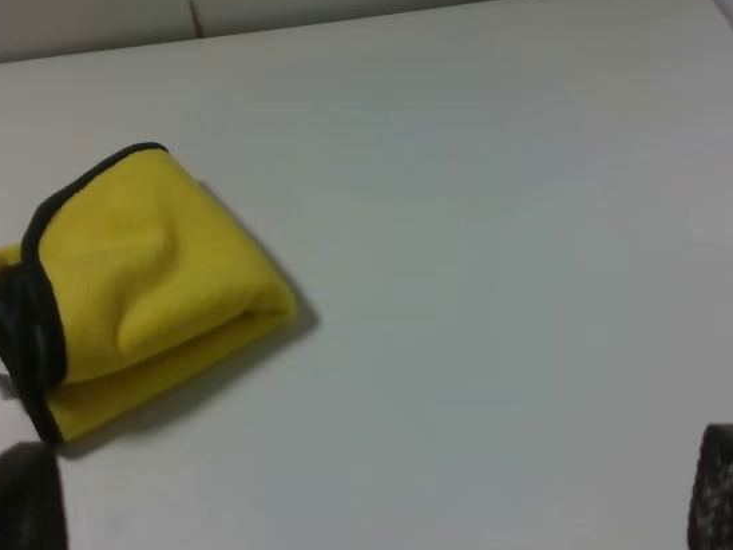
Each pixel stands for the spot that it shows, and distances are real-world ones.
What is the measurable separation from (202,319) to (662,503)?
9.24 inches

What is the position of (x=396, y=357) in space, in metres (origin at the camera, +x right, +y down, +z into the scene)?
(0.016, 0.045, 0.432)

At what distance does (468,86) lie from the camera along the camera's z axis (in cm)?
57.9

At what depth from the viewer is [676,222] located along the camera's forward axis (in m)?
0.480

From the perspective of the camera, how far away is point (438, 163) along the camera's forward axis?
0.528 meters

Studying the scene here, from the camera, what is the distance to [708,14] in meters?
0.612

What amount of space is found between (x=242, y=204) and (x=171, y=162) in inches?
2.17

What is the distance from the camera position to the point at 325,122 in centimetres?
56.5

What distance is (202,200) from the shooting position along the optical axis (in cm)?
46.7

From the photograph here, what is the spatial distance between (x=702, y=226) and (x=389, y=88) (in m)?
0.233

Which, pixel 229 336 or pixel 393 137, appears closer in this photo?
pixel 229 336

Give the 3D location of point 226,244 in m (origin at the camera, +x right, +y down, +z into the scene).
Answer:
(-0.077, -0.017, 0.440)

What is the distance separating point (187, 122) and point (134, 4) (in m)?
0.115

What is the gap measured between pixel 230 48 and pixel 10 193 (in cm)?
20.1

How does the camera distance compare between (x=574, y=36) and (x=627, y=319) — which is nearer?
(x=627, y=319)

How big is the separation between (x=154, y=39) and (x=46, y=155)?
0.462 feet

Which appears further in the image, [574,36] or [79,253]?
[574,36]

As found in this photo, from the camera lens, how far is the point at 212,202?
0.471 metres

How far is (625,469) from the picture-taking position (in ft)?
1.252

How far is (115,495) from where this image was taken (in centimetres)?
39.2

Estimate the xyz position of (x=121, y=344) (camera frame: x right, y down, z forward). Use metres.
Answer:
(-0.118, 0.033, 0.386)
